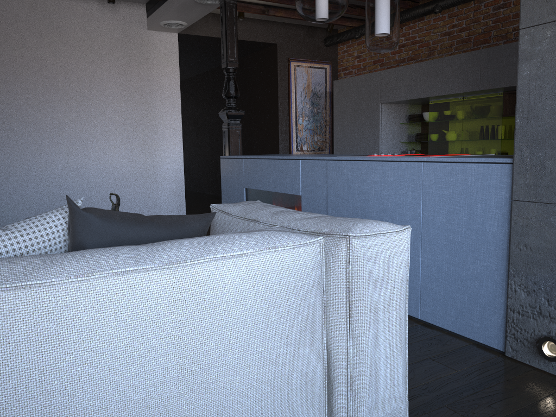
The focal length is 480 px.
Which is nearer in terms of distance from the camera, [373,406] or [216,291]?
[216,291]

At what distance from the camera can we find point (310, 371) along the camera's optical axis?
1369 millimetres

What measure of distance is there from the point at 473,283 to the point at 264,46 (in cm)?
586

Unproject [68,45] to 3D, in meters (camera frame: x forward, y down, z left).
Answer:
(5.66, -1.95, 2.46)

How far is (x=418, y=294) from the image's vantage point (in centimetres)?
247

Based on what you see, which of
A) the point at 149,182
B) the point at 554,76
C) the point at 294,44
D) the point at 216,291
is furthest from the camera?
the point at 294,44

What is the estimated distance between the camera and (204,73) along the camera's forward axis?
945 centimetres

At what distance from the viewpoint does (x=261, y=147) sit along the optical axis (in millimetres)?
7705

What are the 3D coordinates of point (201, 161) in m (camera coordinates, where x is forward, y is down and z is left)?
(10.01, -1.04, 1.60)

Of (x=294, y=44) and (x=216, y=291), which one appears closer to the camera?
(x=216, y=291)

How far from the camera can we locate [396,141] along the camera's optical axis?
19.9ft

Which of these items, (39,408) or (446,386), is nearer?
(39,408)

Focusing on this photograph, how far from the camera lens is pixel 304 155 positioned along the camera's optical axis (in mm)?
3974

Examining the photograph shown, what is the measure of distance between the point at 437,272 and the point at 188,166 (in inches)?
351

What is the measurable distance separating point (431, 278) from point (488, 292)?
32 centimetres

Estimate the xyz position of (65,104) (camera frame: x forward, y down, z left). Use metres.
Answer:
(5.70, -1.27, 2.52)

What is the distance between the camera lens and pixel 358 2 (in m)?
6.16

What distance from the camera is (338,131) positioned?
663cm

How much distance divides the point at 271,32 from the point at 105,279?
6.51 metres

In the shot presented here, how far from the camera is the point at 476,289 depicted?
216 cm

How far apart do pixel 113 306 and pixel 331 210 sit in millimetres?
2113

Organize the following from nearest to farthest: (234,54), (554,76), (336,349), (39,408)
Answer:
(39,408) → (336,349) → (554,76) → (234,54)

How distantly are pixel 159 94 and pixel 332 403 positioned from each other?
5.48 metres
